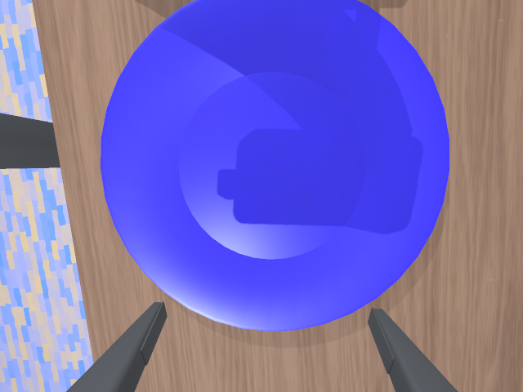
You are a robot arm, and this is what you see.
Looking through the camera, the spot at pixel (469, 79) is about 7.8 inches away.
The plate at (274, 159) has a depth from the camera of 8.1 inches.
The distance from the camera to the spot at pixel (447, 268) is 8.5 inches.
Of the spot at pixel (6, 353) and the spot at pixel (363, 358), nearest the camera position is the spot at pixel (363, 358).
